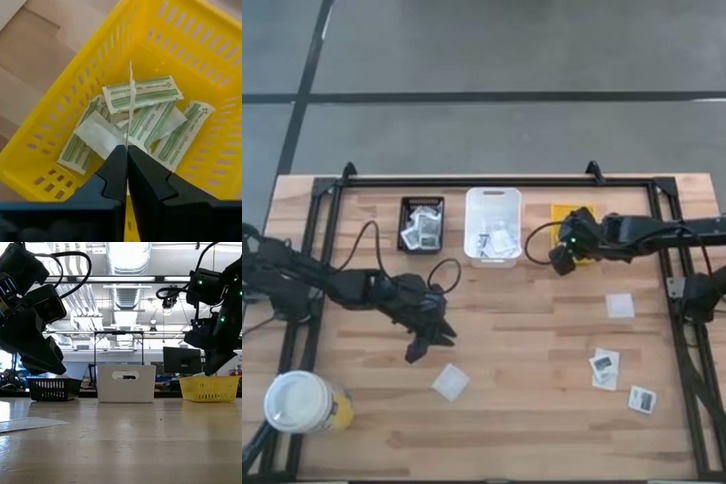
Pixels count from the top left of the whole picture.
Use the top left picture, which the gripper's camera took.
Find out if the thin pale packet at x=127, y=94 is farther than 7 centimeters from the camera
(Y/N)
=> Y
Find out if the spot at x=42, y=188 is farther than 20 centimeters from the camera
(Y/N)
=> N
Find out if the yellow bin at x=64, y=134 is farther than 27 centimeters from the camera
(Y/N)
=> N
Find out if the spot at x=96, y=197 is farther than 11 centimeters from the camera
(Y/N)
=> N
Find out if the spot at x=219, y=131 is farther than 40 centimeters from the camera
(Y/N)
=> N
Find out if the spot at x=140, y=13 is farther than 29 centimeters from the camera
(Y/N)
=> N
